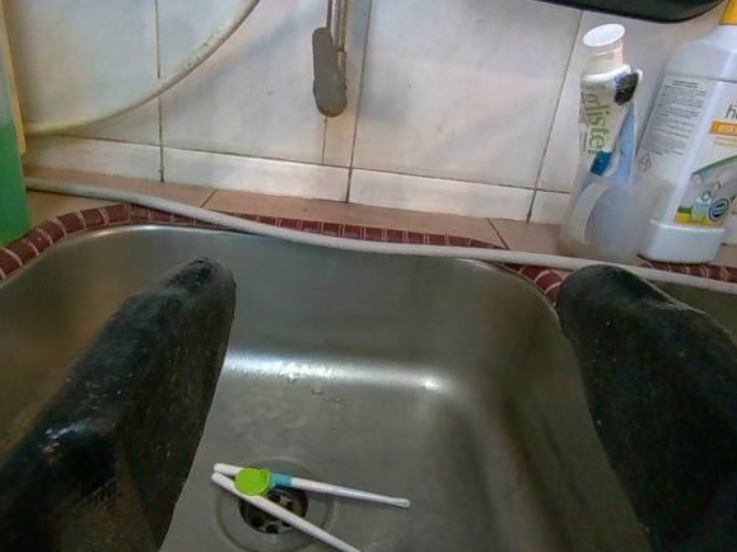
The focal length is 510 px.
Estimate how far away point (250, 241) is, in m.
0.457
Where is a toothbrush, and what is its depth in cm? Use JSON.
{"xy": [259, 480], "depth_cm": 39.4}
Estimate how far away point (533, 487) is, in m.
0.383
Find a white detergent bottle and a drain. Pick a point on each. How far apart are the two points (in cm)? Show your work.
White detergent bottle: pixel (700, 138), depth ~ 43.3 cm
Drain: pixel (247, 525), depth ~ 36.8 cm
Difference in the image plane ~ 48.0 cm
Depth difference = 43.3 - 36.8 = 6.5 cm
Straight-line distance = sqrt(difference in the image plane**2 + depth difference**2) = sqrt(48.0**2 + 6.5**2) = 48.4 cm
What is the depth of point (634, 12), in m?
0.457
